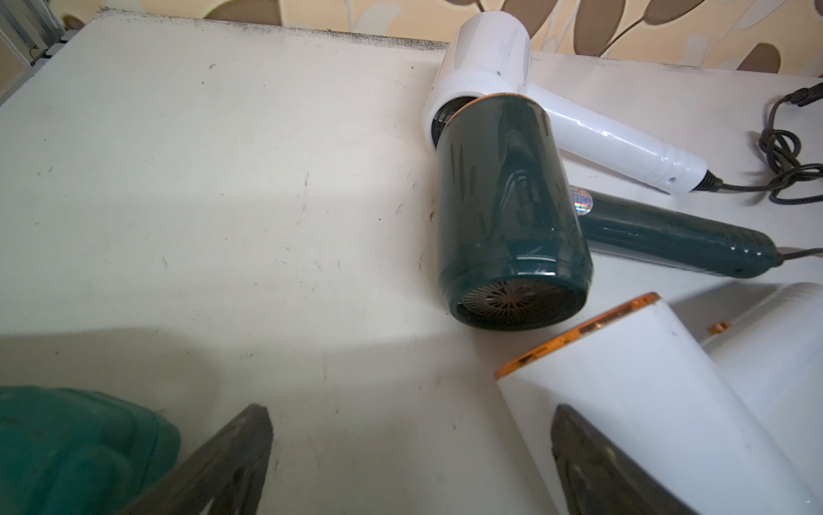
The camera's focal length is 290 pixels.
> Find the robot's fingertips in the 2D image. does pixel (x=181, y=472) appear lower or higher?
lower
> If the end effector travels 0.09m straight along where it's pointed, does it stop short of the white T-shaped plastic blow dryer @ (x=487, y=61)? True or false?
true
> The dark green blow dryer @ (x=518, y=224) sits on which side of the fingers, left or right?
right
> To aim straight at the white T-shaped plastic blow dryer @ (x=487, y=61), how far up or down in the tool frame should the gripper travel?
up 0.11m
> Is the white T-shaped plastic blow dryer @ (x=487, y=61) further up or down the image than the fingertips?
up
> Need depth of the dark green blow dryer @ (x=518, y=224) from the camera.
0.12m
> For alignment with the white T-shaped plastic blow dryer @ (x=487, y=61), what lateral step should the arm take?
right 0.05m
